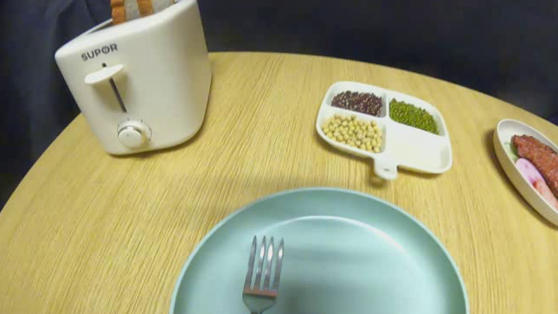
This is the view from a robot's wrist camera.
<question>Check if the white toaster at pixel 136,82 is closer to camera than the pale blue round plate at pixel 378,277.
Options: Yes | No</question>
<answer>No</answer>
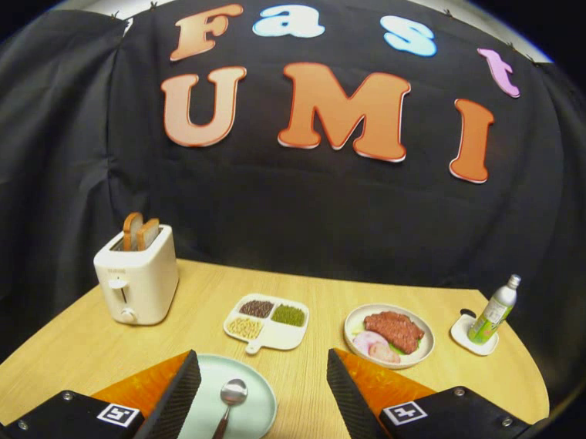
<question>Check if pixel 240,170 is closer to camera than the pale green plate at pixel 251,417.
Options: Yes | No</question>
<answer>No</answer>
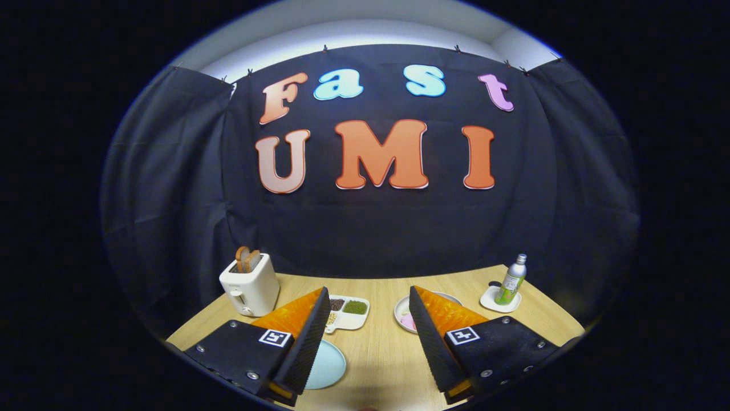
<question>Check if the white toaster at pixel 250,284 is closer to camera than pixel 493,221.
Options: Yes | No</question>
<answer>Yes</answer>
